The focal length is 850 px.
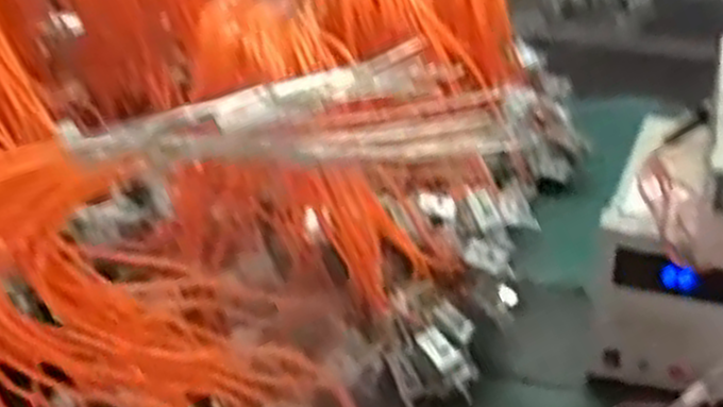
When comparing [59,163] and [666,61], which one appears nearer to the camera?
[59,163]

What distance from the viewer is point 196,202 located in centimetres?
81.4

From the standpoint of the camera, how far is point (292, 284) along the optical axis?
816 millimetres

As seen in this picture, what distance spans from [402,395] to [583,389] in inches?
6.96

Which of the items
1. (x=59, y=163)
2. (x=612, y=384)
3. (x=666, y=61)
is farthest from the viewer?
(x=666, y=61)

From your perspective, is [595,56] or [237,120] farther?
[595,56]

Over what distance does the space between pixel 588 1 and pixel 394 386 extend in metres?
1.29

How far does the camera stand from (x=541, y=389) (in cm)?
78.7

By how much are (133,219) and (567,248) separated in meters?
0.50

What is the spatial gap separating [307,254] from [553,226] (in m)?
0.38

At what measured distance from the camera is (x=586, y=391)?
78.2cm

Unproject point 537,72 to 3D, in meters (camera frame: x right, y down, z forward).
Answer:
(0.230, -0.171, 1.101)

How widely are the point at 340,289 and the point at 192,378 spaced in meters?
0.20

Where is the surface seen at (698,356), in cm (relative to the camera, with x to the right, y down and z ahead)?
(30.7, 13.9, 73.2)

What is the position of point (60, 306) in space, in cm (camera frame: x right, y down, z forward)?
(-18.5, 6.6, 57.7)

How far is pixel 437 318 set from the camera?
74.5 centimetres

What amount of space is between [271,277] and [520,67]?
1.458 feet

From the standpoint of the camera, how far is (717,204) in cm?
60.1

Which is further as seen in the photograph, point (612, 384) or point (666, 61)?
point (666, 61)

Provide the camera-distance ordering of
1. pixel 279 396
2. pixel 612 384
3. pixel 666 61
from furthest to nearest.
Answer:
pixel 666 61 → pixel 612 384 → pixel 279 396

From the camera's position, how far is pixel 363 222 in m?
0.75

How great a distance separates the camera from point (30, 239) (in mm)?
569

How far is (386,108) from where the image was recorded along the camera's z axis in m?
0.71
